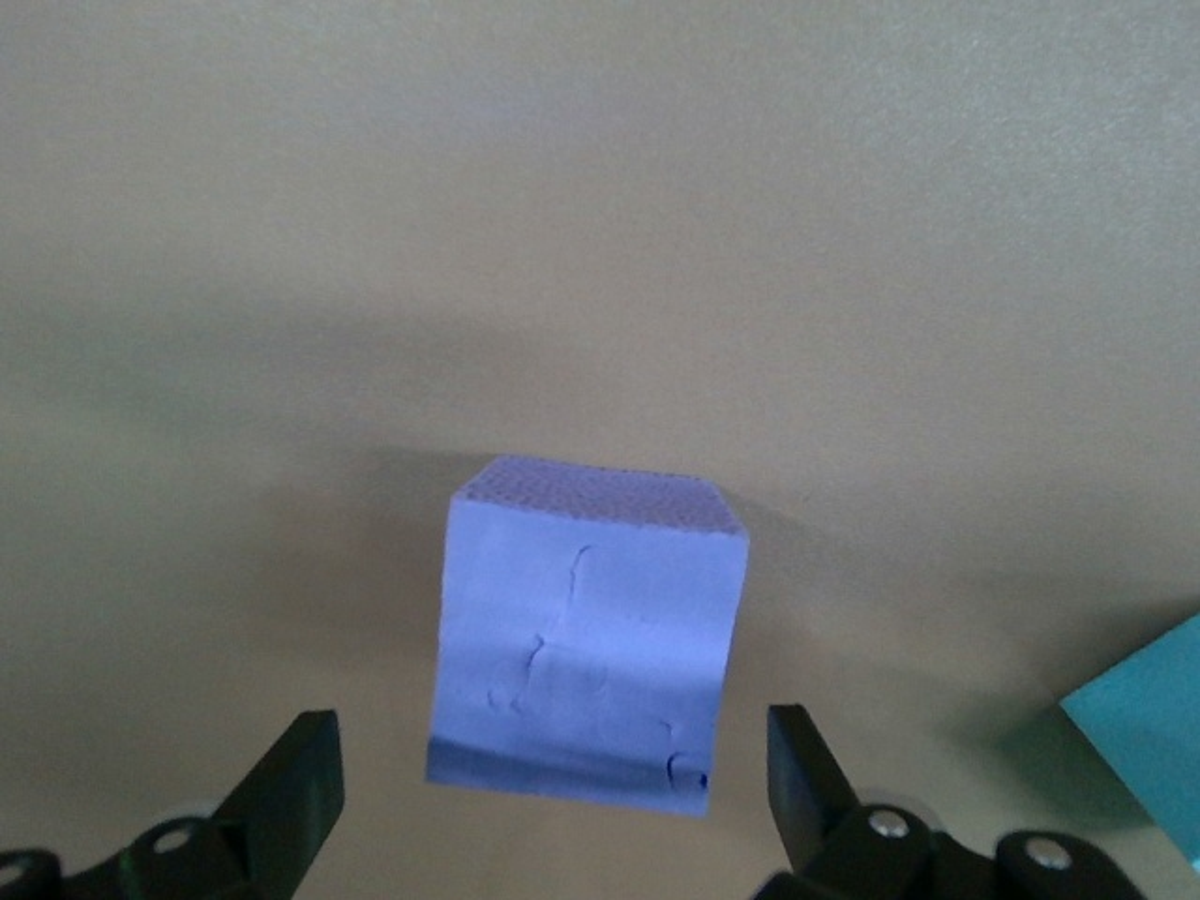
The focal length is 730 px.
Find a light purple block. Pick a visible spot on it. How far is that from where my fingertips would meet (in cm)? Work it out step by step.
Where the fingertips would meet: pixel (556, 717), depth ≈ 16.4 cm
Light purple block: pixel (593, 580), depth ≈ 13.2 cm
Forward = object depth - fingertip depth = 13.2 - 16.4 = -3.2 cm
Right of the fingertips ≈ 0.9 cm
Down from the fingertips ≈ -3.7 cm
Distance = √(forward² + right² + down²) = √((-3.2)² + 0.9² + (-3.7)²) = 5.0 cm
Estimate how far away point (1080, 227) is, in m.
0.175
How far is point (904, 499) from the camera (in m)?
0.198
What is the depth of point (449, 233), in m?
0.182
